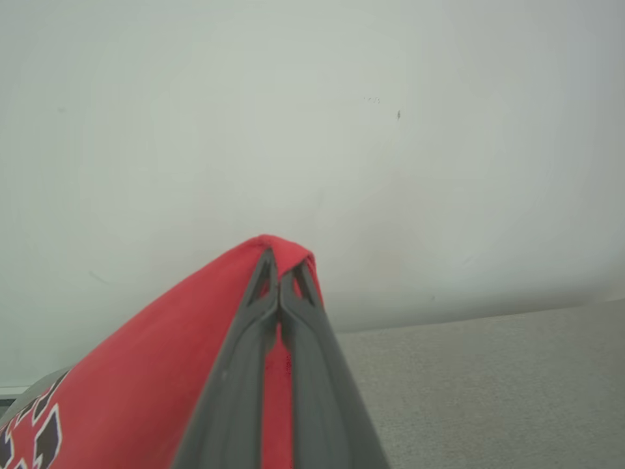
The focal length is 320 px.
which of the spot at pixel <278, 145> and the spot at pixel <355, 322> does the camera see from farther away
spot at pixel <355, 322>
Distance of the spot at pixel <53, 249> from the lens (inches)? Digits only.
14
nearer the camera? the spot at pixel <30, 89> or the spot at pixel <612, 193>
spot at pixel <30, 89>
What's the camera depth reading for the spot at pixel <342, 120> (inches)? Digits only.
14
